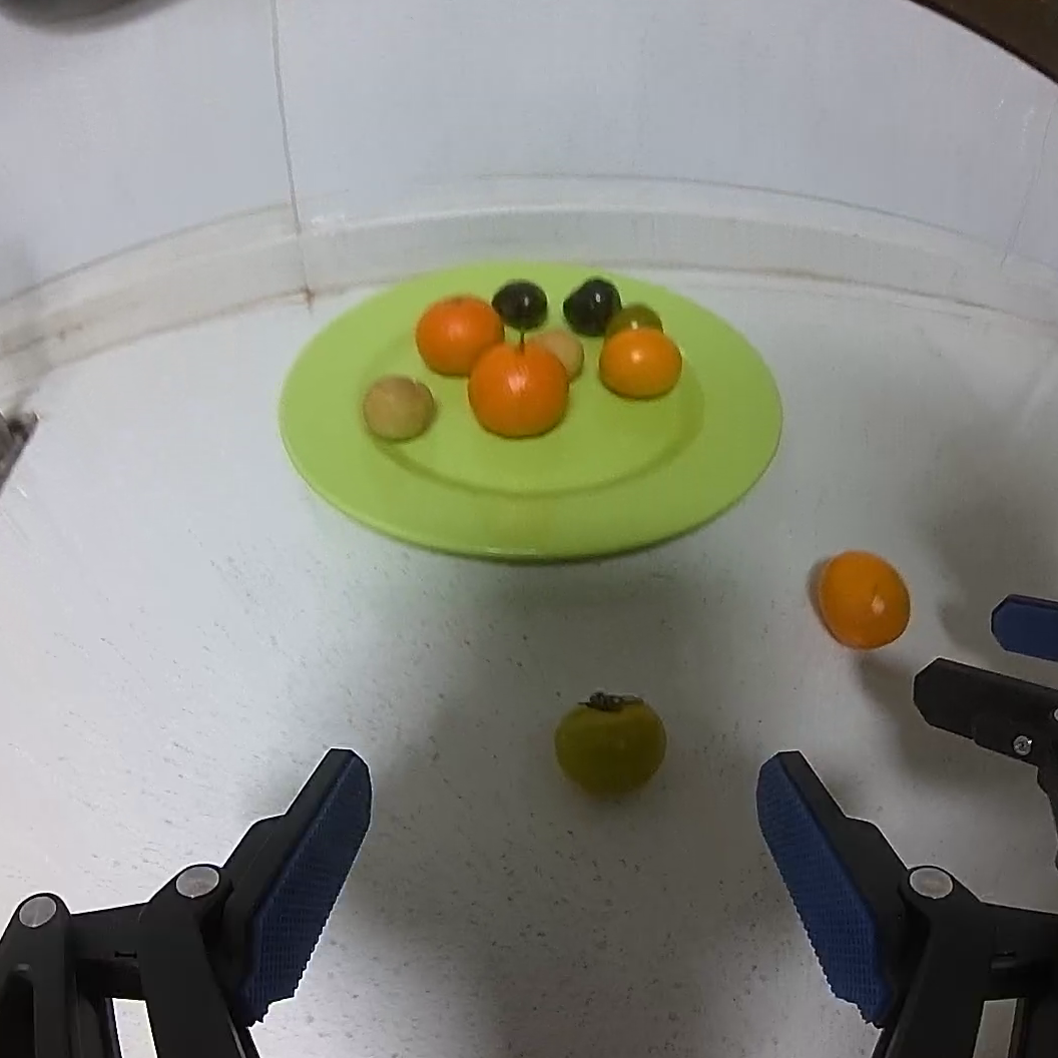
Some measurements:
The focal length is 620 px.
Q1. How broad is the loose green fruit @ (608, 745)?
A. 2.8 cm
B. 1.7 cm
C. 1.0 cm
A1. A. 2.8 cm

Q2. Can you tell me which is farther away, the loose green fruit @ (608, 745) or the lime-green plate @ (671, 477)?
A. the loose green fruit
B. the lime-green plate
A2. B. the lime-green plate

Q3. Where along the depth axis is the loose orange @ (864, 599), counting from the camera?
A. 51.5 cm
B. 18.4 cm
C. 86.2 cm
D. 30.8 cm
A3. B. 18.4 cm

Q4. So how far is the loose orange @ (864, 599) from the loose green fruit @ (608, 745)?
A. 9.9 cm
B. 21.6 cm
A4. A. 9.9 cm

